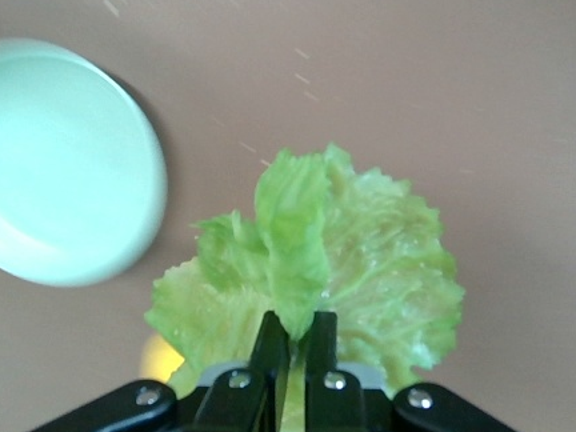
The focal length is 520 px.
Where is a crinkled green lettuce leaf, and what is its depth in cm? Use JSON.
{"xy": [340, 240], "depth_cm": 16.2}
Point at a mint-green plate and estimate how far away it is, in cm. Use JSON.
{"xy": [38, 156], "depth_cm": 43.5}
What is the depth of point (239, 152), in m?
0.426
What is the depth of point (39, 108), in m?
0.425
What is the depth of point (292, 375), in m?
0.153
